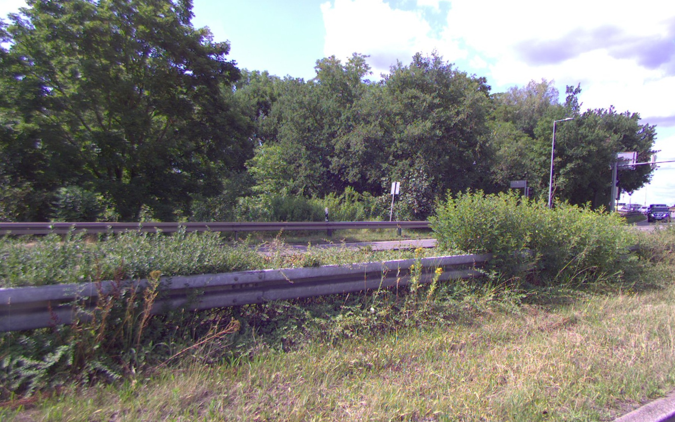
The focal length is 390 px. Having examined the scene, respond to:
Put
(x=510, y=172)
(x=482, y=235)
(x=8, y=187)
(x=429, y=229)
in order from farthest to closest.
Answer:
(x=510, y=172)
(x=8, y=187)
(x=429, y=229)
(x=482, y=235)

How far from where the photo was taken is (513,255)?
5.09 metres

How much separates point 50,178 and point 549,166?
37.4m

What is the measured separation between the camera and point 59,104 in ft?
42.9

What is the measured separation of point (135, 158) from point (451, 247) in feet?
45.4

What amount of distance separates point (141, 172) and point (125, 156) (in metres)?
0.90

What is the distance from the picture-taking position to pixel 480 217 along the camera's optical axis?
5.07 m

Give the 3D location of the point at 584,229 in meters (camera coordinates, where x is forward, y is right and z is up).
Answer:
(6.22, 4.00, -0.29)

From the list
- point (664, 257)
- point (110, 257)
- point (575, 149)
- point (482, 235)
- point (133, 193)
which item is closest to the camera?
point (110, 257)

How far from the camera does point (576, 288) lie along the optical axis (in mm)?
5398

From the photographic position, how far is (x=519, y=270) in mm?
5032

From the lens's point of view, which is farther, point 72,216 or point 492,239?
point 72,216

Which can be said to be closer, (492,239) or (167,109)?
(492,239)

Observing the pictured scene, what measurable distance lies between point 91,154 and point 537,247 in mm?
14683

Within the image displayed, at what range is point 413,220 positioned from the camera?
19533 mm

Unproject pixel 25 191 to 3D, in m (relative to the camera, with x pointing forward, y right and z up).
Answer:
(13.43, -10.37, 0.62)

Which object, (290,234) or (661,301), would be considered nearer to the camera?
(661,301)

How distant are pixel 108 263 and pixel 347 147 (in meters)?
20.4

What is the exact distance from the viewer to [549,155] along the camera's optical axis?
40178mm

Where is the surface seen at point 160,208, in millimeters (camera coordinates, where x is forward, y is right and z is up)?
(15447, -6822, 98)

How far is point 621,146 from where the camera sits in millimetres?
41224

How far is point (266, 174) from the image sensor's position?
99.3 ft

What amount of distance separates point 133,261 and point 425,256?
9.67ft
